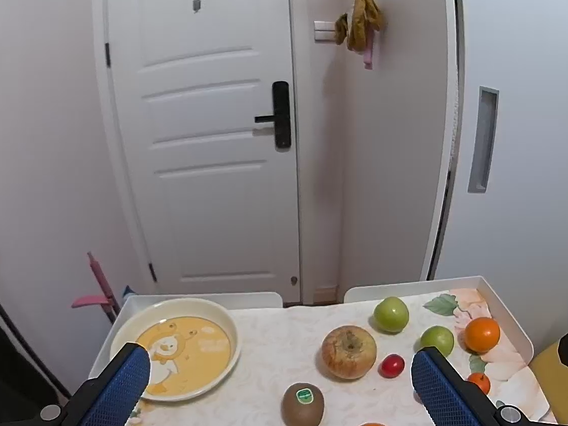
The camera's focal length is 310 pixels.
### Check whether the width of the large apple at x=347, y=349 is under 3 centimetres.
No

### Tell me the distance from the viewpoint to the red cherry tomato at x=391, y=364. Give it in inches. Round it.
It's about 15 inches away.

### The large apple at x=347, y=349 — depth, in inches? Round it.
The large apple at x=347, y=349 sits about 14 inches away.

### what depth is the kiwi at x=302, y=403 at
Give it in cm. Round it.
It's roughly 32 centimetres from the lens.

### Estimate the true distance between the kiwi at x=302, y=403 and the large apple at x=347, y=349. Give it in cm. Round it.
The distance is about 9 centimetres.

